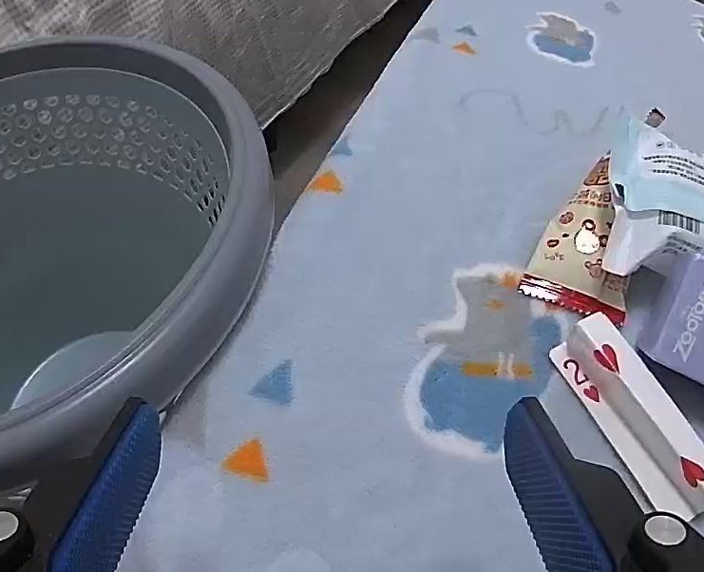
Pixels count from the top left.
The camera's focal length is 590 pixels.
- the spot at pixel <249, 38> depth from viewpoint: 26 in
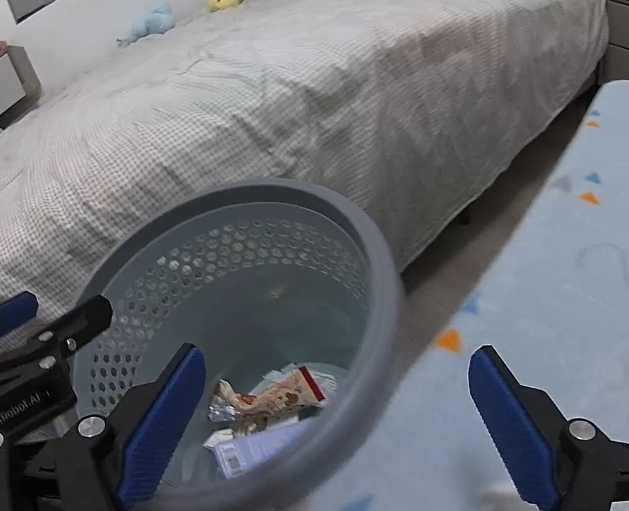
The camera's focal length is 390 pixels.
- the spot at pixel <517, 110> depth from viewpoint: 27 in
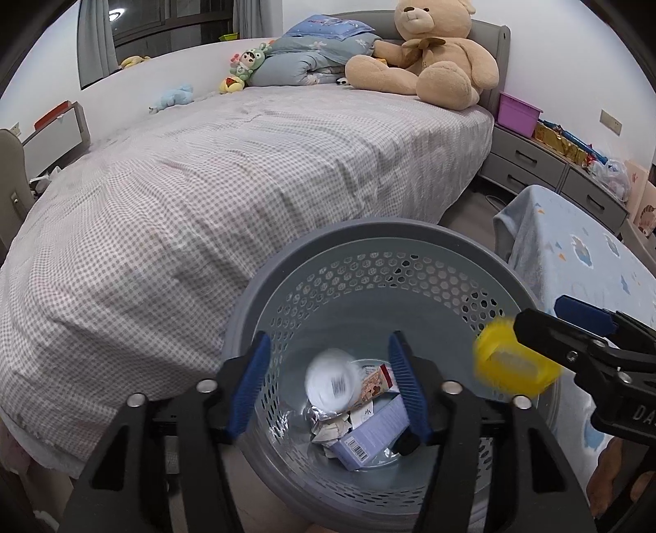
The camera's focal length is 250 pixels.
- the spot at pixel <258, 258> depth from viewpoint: 10 in
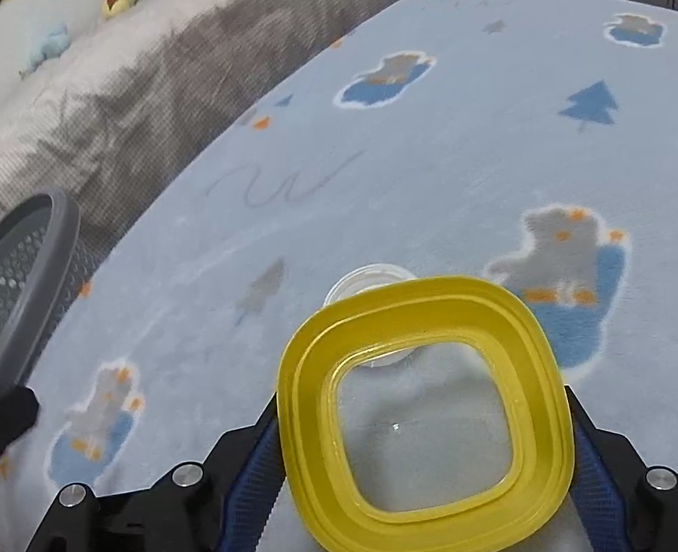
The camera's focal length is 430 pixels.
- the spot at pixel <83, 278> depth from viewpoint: 12 in
